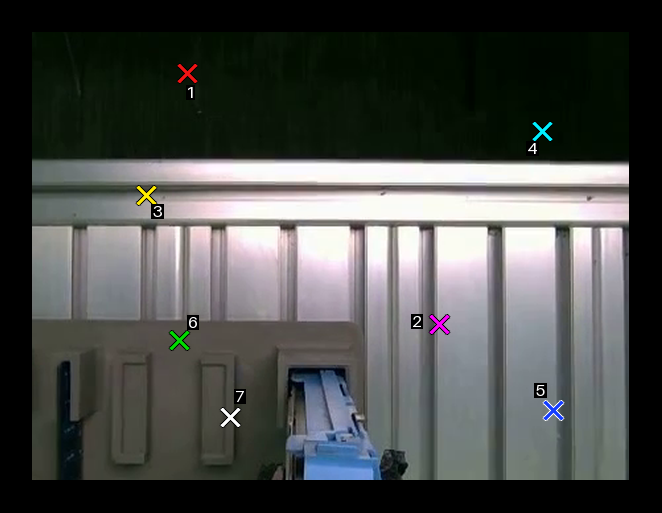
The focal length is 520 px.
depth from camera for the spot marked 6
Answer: 281 millimetres
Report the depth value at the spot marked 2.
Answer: 302 millimetres
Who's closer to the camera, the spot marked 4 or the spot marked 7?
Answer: the spot marked 7
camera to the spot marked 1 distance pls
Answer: 1082 millimetres
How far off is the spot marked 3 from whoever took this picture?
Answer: 292 millimetres
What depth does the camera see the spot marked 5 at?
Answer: 306 millimetres
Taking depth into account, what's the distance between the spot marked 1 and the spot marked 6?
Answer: 934 millimetres
